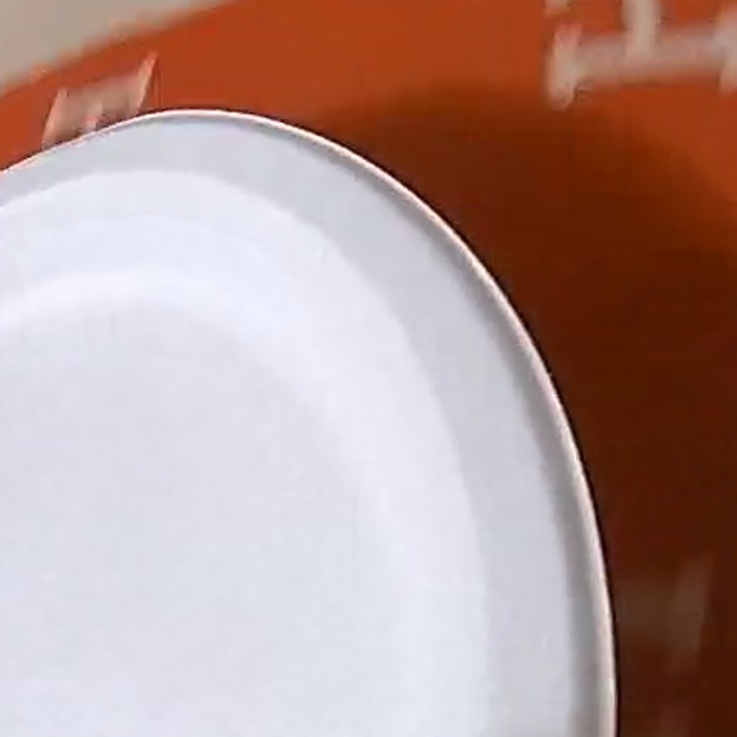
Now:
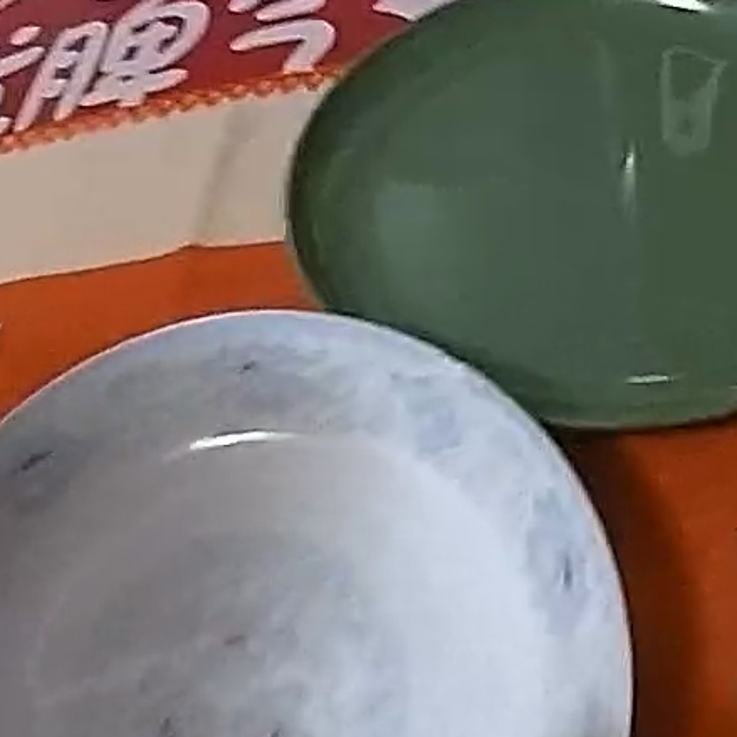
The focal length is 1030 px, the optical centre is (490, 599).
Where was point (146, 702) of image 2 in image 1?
out of view
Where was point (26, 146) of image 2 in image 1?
out of view
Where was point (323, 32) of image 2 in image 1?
out of view
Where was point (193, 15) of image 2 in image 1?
out of view
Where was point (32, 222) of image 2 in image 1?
out of view
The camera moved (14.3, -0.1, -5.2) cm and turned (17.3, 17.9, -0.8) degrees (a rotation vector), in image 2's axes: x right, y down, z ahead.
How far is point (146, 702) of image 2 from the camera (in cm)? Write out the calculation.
Match in image 1: out of view, so can't triangulate
Estimated depth ≈ 22.7 cm
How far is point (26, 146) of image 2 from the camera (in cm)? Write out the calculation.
Match in image 1: out of view, so can't triangulate
Estimated depth ≈ 32.5 cm
